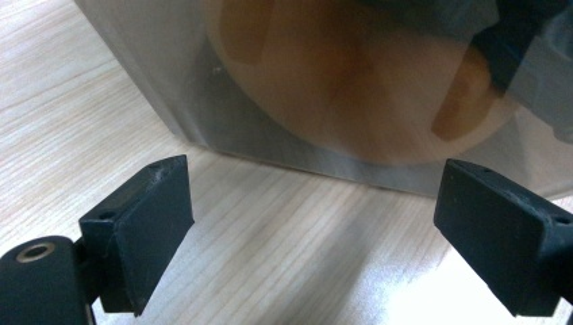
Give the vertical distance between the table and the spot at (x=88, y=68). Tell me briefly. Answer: Its height is 0.00 meters.
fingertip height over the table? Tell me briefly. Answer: The tips are 0.03 meters up.
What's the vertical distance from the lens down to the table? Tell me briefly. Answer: The camera is at 0.13 meters.
